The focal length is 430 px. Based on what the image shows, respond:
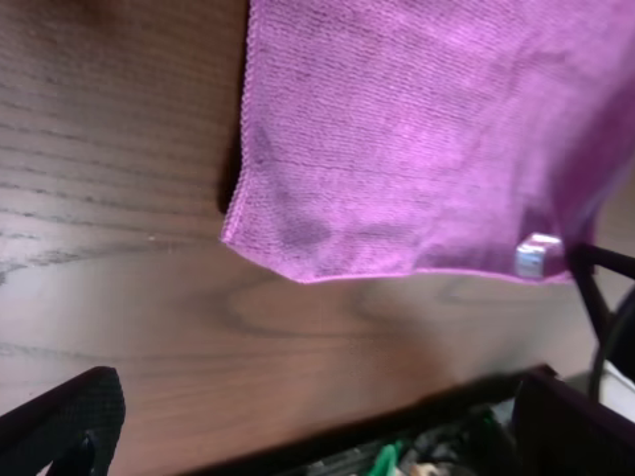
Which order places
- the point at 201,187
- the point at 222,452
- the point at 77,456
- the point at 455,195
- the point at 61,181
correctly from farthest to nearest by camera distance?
the point at 222,452 > the point at 455,195 > the point at 201,187 > the point at 61,181 > the point at 77,456

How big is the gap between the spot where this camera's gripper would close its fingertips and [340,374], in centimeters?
24.6

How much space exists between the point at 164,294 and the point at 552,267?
27.5cm

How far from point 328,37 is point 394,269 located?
0.479ft

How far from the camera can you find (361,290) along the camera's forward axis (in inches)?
10.98

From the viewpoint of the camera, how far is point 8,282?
162 mm

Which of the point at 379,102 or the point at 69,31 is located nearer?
the point at 69,31

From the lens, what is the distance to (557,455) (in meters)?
0.080

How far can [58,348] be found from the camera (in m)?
0.191

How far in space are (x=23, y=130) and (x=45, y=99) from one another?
0.013 meters

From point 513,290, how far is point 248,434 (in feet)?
0.875

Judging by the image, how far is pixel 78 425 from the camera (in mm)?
79

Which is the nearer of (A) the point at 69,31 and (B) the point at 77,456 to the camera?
(B) the point at 77,456

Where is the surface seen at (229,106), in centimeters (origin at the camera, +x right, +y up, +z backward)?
(-3.4, 5.1, -16.6)

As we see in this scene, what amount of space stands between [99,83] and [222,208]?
0.231 ft

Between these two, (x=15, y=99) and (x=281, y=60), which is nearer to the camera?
(x=15, y=99)

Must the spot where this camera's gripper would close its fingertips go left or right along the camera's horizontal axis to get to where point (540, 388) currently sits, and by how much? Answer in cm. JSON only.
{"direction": "right", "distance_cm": 4.6}

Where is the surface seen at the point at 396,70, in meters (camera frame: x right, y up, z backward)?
(0.035, 0.075, -0.193)

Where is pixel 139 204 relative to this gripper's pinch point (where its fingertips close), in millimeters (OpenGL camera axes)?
(-69, 47, -75)

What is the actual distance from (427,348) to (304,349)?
0.143m

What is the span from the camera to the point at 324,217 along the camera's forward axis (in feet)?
0.715

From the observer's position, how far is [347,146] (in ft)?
0.659

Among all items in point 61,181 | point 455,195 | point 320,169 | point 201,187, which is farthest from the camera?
point 455,195

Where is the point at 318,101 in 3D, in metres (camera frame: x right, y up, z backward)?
(0.000, 0.058, -0.182)

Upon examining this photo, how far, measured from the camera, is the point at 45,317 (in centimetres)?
17.9

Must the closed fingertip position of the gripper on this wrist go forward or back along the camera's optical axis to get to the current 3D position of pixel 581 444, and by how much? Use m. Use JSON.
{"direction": "back", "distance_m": 0.023}

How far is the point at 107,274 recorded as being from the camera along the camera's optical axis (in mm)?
182
